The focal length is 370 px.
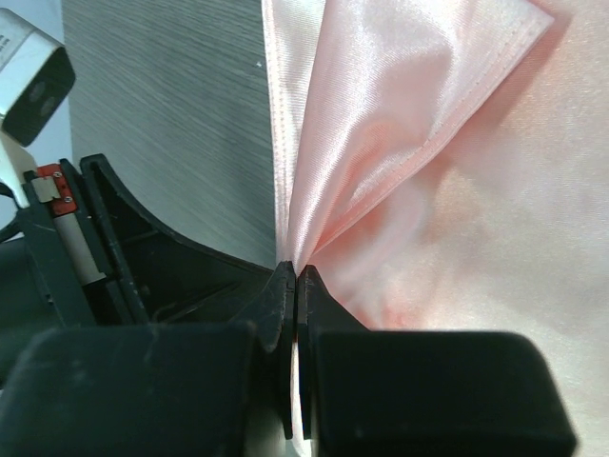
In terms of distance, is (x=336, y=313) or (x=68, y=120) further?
(x=68, y=120)

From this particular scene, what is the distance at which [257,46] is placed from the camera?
19.3 centimetres

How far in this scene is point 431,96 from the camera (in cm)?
14.7

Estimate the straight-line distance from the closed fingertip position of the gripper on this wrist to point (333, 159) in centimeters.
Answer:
5.1

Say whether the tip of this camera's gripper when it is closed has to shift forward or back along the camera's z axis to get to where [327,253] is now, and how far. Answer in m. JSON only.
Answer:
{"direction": "forward", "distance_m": 0.051}

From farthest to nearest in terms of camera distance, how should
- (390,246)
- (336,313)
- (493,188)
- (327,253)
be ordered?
(327,253) > (390,246) > (493,188) > (336,313)

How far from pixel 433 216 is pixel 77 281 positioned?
143 millimetres

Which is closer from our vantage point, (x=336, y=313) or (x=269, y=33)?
(x=336, y=313)

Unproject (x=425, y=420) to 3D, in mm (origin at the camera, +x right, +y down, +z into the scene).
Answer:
(10, 16, 30)

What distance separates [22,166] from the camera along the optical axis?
0.14 meters

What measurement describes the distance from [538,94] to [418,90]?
43 millimetres

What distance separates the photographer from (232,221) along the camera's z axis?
9.60 inches

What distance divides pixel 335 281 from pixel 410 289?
0.139ft

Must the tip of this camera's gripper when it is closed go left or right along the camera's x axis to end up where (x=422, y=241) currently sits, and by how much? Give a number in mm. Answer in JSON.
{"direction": "right", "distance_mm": 54}

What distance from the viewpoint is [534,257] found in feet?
0.45

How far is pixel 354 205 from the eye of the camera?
16.7 cm

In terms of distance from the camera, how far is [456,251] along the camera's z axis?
6.09 inches

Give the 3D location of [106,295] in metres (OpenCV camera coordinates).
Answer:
(-0.081, 0.027, 0.150)

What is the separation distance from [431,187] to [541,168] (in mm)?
40

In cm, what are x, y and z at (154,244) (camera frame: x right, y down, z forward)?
(-6.8, 0.7, 16.6)

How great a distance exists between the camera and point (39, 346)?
0.03 meters

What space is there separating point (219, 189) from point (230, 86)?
66 mm

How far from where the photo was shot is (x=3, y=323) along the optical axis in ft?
0.44

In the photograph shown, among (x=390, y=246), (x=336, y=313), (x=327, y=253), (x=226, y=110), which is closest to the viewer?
(x=336, y=313)

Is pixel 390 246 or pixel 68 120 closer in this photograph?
pixel 390 246

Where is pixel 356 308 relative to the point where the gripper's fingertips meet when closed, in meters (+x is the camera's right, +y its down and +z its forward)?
(0.029, 0.025, 0.047)

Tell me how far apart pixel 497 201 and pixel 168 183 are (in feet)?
0.74
